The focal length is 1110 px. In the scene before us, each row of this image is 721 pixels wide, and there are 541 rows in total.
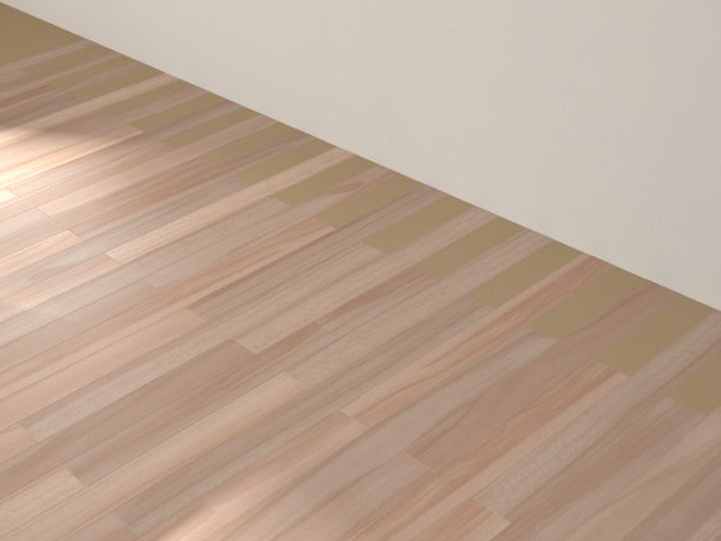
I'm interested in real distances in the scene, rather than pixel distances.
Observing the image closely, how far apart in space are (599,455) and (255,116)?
1698 millimetres

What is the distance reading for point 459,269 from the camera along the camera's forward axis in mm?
2402

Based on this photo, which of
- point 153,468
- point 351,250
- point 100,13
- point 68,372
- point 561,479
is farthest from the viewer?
point 100,13

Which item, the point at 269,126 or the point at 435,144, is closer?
the point at 435,144

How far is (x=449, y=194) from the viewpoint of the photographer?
269 centimetres

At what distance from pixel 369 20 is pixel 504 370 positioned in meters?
1.00

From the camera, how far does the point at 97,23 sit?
3.80 meters

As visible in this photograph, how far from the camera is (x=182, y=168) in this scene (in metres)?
2.97

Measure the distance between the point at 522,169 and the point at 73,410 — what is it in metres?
1.06

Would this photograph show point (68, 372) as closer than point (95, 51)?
Yes

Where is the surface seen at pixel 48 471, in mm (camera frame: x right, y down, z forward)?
(-536, 345, 2005)

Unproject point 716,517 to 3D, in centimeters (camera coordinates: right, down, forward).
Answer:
(56, 39, 171)

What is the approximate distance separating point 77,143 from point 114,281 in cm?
80

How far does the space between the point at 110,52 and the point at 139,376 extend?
1.87 metres

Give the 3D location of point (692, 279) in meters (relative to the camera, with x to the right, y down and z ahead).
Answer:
(0.67, 0.02, 2.19)

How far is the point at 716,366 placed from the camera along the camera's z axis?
2.02 metres

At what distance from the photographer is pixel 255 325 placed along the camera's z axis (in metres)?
2.31

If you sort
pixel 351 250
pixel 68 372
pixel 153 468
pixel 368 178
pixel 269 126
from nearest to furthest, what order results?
pixel 153 468, pixel 68 372, pixel 351 250, pixel 368 178, pixel 269 126

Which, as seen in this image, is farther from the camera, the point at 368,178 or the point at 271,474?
the point at 368,178

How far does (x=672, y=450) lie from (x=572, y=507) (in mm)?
216

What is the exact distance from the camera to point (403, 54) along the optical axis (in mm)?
2599

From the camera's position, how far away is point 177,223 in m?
2.71

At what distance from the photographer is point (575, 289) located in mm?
2286
